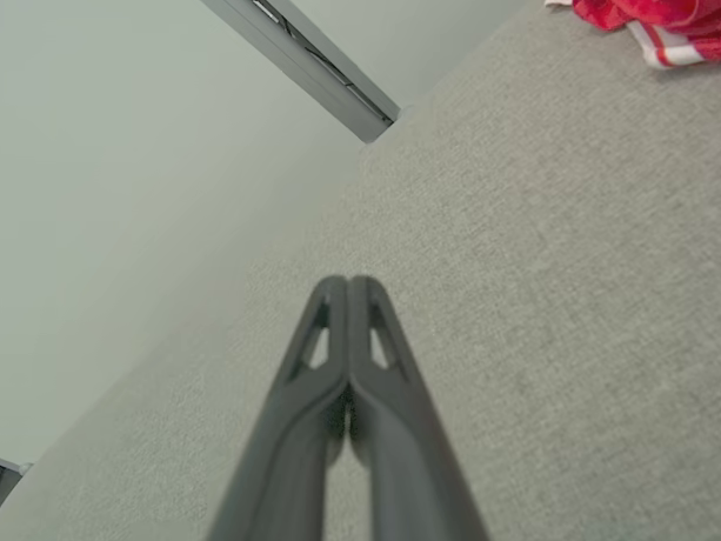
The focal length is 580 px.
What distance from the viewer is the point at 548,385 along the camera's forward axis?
193 mm

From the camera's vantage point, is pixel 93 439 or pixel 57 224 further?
pixel 57 224

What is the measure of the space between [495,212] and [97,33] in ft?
1.911

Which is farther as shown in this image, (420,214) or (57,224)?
(57,224)

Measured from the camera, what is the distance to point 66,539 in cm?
42.9

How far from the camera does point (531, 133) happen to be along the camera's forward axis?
276 millimetres

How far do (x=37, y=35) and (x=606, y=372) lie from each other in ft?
2.323

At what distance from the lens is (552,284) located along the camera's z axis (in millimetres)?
214

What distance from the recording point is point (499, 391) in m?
0.206

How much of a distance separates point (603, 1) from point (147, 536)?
14.81 inches

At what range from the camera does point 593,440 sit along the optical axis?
17.3cm

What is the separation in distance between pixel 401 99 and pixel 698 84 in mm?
525

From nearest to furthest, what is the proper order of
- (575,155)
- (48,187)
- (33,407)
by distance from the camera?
(575,155)
(48,187)
(33,407)

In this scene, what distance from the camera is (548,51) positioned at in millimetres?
314

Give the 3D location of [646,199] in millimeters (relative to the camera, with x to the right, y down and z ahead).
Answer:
(102, -26, 205)

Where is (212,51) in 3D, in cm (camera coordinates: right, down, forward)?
(-17.4, -25.8, 66.7)

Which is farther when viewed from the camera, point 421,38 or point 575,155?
point 421,38

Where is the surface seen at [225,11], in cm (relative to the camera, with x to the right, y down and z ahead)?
(-15.4, -29.4, 64.3)

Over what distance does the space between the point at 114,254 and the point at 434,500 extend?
85.9 centimetres

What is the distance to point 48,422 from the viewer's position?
1.079 m

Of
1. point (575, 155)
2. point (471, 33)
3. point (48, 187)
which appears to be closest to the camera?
point (575, 155)

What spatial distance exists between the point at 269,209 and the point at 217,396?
1.526 ft

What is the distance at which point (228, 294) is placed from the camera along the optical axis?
467mm
